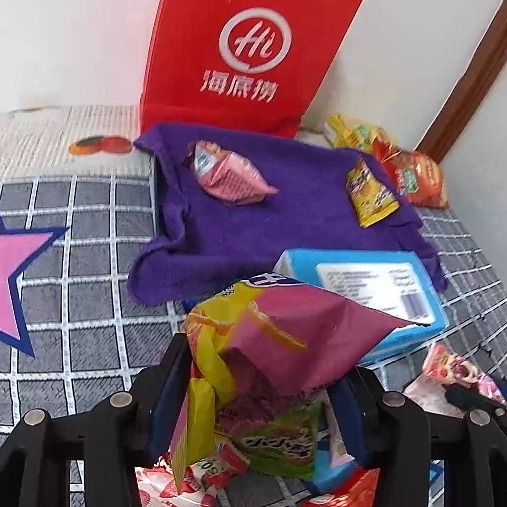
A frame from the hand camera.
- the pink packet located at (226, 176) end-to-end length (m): 0.081
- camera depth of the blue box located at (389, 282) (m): 0.243
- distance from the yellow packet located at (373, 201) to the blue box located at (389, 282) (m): 0.168
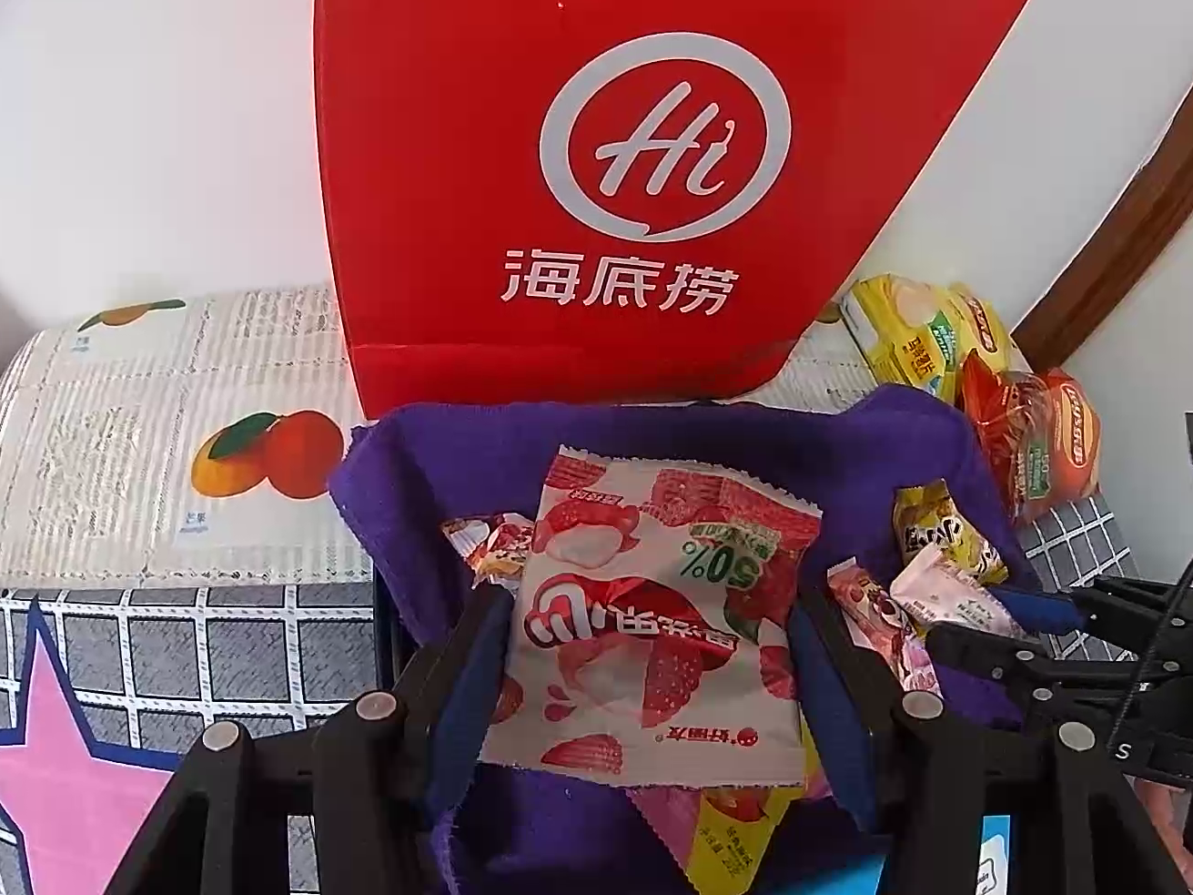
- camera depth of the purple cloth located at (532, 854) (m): 0.166
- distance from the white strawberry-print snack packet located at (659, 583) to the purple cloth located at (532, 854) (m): 0.144
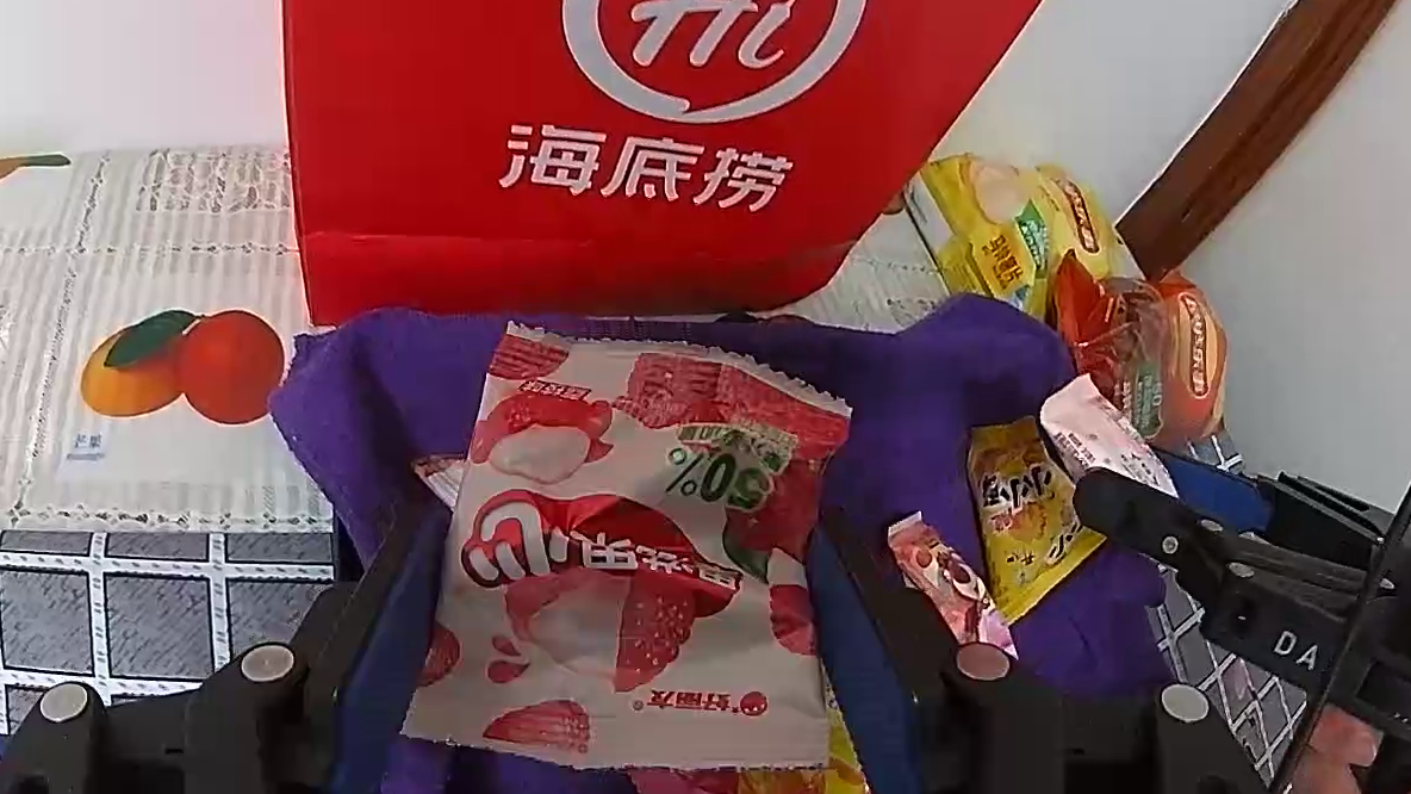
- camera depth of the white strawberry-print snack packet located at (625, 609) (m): 0.101
